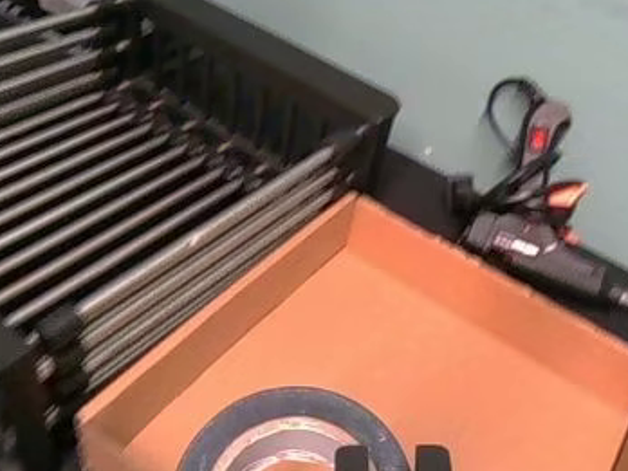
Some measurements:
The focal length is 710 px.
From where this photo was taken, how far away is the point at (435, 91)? 48.2 centimetres
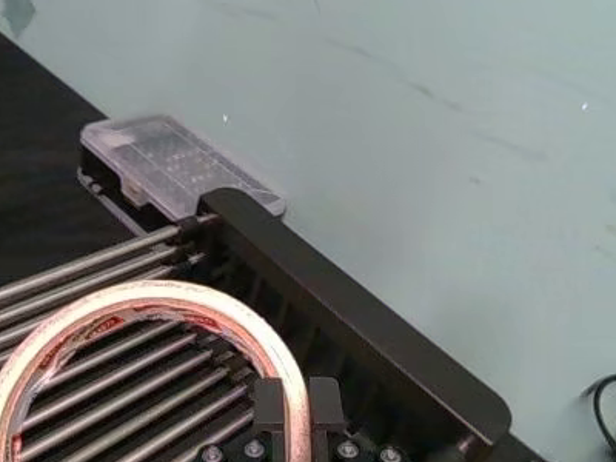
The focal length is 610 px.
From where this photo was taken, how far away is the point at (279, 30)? 43.6 centimetres
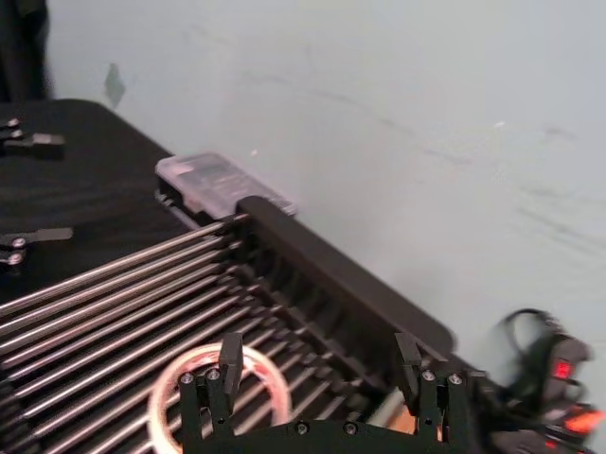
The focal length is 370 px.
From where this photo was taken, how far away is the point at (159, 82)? 55.5 centimetres
